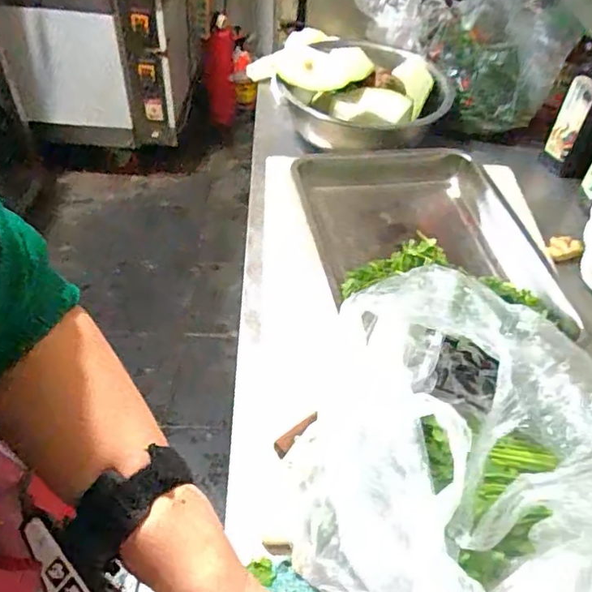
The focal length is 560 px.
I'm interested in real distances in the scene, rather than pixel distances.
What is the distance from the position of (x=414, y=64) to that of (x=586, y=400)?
75.5 centimetres

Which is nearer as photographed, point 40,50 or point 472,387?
point 472,387

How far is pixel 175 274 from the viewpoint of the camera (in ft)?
6.09

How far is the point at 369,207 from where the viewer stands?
852 mm

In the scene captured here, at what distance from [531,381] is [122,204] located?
6.093 ft

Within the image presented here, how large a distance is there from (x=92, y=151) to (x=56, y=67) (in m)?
0.32

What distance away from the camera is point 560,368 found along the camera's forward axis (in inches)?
16.56

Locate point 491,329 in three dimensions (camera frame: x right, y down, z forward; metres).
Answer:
(0.165, 0.028, 0.472)

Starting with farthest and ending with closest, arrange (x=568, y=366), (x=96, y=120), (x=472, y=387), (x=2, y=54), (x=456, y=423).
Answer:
(x=96, y=120) > (x=2, y=54) > (x=472, y=387) > (x=568, y=366) > (x=456, y=423)

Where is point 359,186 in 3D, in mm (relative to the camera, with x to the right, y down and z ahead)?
(98, -169, 863)

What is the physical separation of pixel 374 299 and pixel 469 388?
0.14m

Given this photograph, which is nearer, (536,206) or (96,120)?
(536,206)

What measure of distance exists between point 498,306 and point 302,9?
36.92 inches

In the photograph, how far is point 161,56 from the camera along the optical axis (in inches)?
73.17

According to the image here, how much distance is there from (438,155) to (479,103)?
0.23m

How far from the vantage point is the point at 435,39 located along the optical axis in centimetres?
97.8

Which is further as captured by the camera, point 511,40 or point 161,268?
point 161,268

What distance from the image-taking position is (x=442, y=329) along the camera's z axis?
1.678 feet

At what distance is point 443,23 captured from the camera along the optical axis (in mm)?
946

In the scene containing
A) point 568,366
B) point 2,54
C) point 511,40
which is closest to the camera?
point 568,366

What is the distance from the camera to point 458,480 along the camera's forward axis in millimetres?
348

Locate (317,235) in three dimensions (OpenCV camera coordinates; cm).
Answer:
(2.9, -8.1, 75.5)

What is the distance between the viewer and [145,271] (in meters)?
1.88
